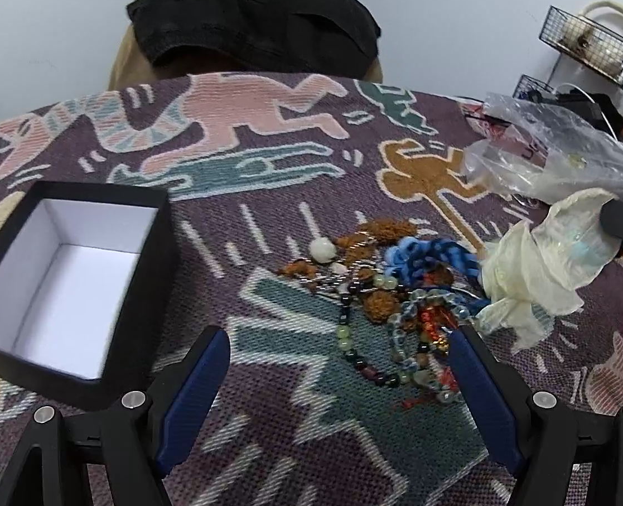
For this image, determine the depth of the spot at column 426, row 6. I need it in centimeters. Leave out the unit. 92.5
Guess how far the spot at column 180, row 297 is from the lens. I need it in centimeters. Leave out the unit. 20.5
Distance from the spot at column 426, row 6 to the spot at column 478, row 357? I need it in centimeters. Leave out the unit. 126.9
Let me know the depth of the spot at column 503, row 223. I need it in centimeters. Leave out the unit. 31.8
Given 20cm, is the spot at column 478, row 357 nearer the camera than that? yes
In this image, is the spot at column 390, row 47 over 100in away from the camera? no
